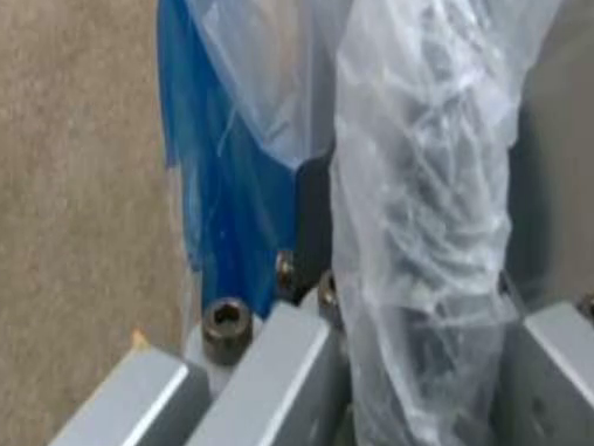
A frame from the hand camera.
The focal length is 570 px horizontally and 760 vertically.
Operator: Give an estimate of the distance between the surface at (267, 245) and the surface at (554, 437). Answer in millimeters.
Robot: The real-world distance between the surface at (267, 245) and the surface at (554, 437) is approximately 86 mm.
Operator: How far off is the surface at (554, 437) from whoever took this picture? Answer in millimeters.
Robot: The distance from the camera to the surface at (554, 437) is 85 mm.
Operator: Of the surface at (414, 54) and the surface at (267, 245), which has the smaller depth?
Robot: Looking at the surface at (414, 54) and the surface at (267, 245), what sits nearer the lens is the surface at (414, 54).
